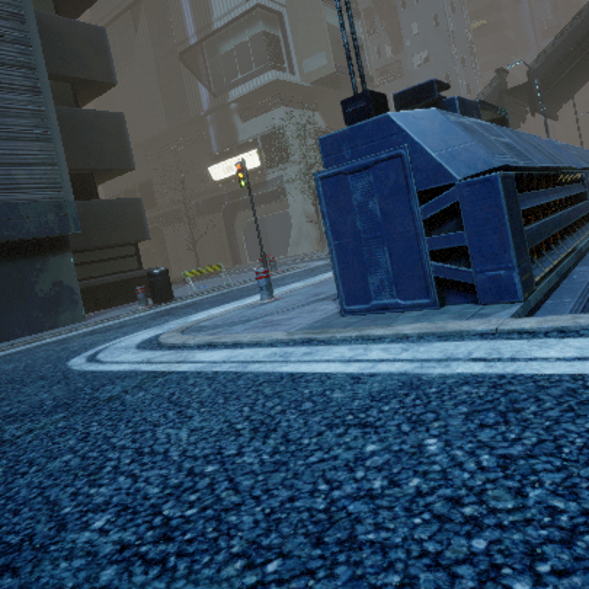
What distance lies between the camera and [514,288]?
3.96m

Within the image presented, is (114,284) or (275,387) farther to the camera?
(114,284)

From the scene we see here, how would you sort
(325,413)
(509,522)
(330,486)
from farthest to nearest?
(325,413)
(330,486)
(509,522)

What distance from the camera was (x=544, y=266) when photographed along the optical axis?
4.74 meters

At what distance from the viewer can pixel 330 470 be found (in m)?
1.95

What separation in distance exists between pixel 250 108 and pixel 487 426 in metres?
36.2

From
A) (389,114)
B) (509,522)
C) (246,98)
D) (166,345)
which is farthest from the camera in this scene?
(246,98)

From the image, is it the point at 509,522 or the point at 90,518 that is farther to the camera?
the point at 90,518

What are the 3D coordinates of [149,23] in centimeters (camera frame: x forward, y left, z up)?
(3747, 1178, 2229)

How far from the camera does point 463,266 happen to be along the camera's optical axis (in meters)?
4.34

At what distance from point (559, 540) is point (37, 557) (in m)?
1.76

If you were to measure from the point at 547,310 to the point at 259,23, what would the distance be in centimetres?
3331

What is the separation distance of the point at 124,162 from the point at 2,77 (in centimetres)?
545

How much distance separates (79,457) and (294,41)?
1389 inches

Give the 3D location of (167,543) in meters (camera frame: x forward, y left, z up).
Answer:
(1.76, 0.42, -0.84)

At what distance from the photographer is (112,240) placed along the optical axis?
15.9 meters

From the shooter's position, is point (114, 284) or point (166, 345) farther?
point (114, 284)

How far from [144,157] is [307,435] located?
43.5 metres

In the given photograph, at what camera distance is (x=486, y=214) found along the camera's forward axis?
3.96 meters

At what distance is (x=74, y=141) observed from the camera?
49.8 feet

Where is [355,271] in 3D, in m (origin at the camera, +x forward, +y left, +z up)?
(5.01, -0.68, 0.27)

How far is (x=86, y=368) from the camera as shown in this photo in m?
5.67

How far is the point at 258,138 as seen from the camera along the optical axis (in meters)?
32.9
